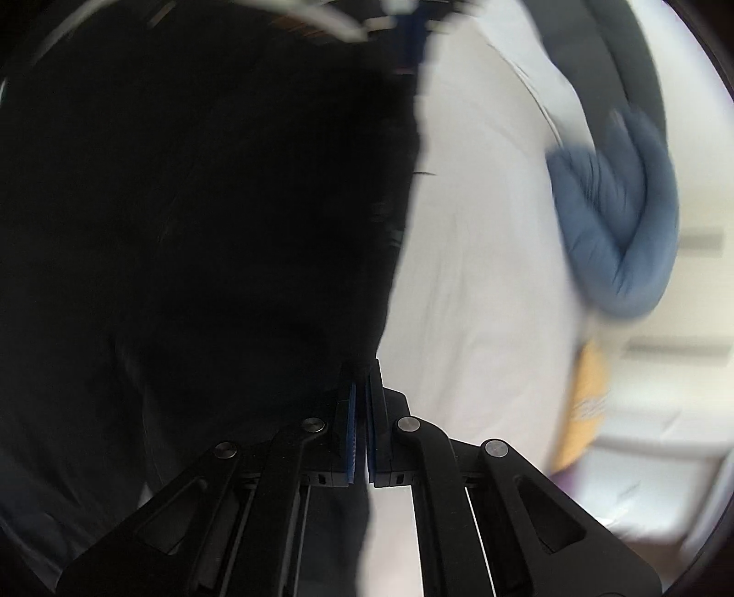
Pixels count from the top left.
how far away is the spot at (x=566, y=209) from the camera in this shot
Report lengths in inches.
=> 22.2 inches.
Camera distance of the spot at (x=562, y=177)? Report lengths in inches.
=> 22.4 inches.
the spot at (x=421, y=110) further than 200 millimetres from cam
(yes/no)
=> Yes.
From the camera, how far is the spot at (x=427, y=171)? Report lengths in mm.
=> 399 millimetres.
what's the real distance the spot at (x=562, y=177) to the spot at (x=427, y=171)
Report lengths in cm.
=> 47.5 centimetres.
